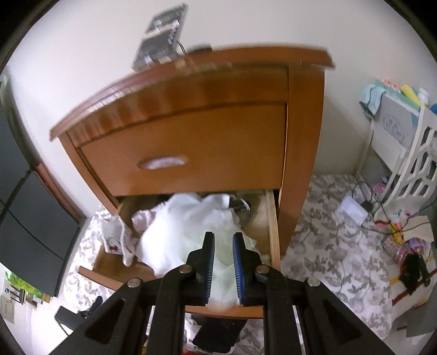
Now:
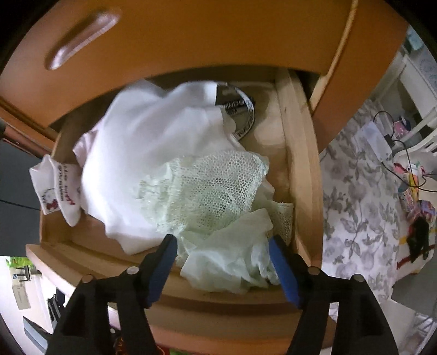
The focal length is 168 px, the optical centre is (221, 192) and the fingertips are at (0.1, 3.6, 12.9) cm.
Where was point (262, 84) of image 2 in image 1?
[257, 192]
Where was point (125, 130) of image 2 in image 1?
[182, 217]
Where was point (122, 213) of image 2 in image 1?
[173, 261]
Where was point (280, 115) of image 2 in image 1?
[266, 211]
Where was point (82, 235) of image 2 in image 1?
[129, 275]
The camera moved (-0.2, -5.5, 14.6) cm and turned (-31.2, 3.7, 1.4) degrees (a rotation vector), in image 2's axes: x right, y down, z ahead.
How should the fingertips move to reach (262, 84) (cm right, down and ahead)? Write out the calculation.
Match in image 1: (257, 192)
Lens distortion: too large to triangulate
Depth ≈ 21.2 cm
Right of the camera ≈ 6.3 cm
Down from the camera ≈ -16.4 cm
From the fingertips = (right, down, depth) - fingertips = (6.3, -16.4, 21.2) - (0.1, 3.6, 12.9) = (6.2, -20.0, 8.3) cm
Between the fingers? no
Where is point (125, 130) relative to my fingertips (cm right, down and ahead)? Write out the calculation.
Match in image 1: (182, 217)
Lens distortion: too large to triangulate
Depth ≈ 12.7 cm
Right of the camera ≈ -8.8 cm
Down from the camera ≈ -5.6 cm
From the fingertips = (right, down, depth) - fingertips = (-8.8, -5.6, 12.7) - (0.1, 3.6, 12.9) = (-8.9, -9.2, -0.2) cm
Between the fingers? no
